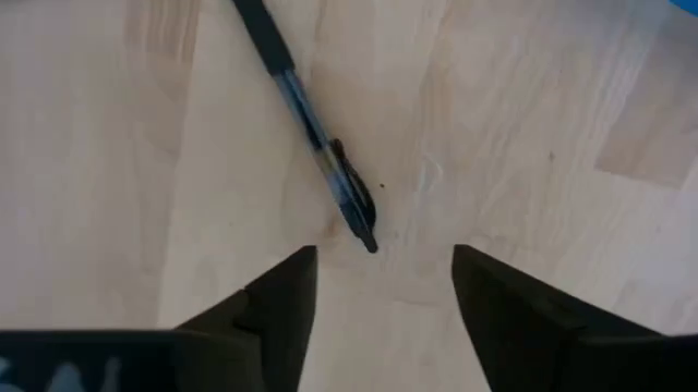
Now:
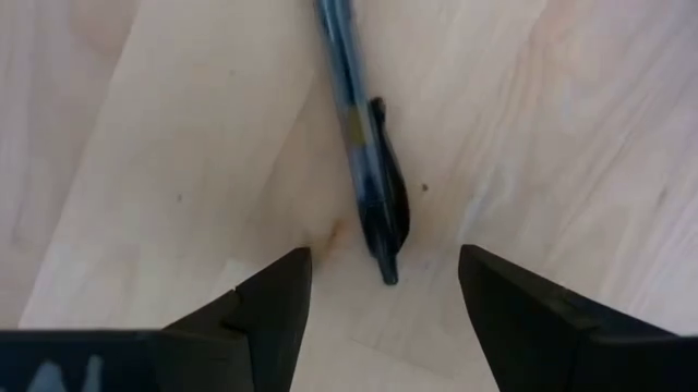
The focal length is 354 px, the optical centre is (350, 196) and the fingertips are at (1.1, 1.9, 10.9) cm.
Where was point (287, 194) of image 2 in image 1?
[295, 206]
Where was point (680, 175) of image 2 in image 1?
[559, 140]
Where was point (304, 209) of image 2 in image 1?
[308, 214]
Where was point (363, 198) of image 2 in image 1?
[343, 201]
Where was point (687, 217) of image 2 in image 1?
[575, 167]
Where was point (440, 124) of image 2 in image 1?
[382, 142]
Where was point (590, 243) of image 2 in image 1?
[508, 196]
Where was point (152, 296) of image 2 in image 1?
[228, 285]
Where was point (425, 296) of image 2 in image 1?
[401, 256]
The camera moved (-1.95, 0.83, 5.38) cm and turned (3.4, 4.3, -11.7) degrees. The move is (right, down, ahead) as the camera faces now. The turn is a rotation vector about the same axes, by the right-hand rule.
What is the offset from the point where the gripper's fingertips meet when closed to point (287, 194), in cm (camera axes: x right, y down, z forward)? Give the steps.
In image 1: (295, 206)
Lens distortion: small
Without the rotation = (295, 206) rotated by (-3.4, -4.3, 11.7) degrees = (264, 213)
Shift in x = 264 - 287 = -23 px
Pixels from centre = 264 - 350 = -86 px
Depth = (focal length · move right - pixels from centre · move ahead) / shift = (354 · (-1.95) - (-86) · 5.38) / (-23) = (-690.3 - (-462.68)) / (-23) = -227.62 / (-23) = 9.9 cm
Right of the camera = (x - centre x) · depth / focal length = (287 - 350) · 9.9 / 354 = -1.8 cm
Down from the camera = (y - centre y) · depth / focal length = (194 - 196) · 9.9 / 354 = -0.1 cm
Offset = (right, down, depth) - fingertips = (-1.8, -0.1, 9.9) - (1.1, 1.9, 10.9) = (-2.9, -2.0, -1.0) cm
Would closing now pinch that exact spot? no
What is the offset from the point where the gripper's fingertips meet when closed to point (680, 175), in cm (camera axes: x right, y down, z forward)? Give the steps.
In image 1: (559, 140)
Lens distortion: small
Without the rotation = (559, 140) rotated by (-3.4, -4.3, 11.7) degrees = (529, 202)
Shift in x = 529 - 680 = -151 px
Pixels from centre = 529 - 350 = 179 px
Depth = (focal length · move right - pixels from centre · move ahead) / shift = (354 · (-1.95) - 179 · 5.38) / (-151) = (-690.3 - 963.02) / (-151) = -1653.32 / (-151) = 10.9 cm
Right of the camera = (x - centre x) · depth / focal length = (680 - 350) · 10.9 / 354 = 10.2 cm
Down from the camera = (y - centre y) · depth / focal length = (175 - 196) · 10.9 / 354 = -0.6 cm
Offset = (right, down, depth) - fingertips = (10.2, -0.6, 10.9) - (1.1, 1.9, 10.9) = (9.1, -2.5, 0.0) cm
Would closing now pinch that exact spot? no
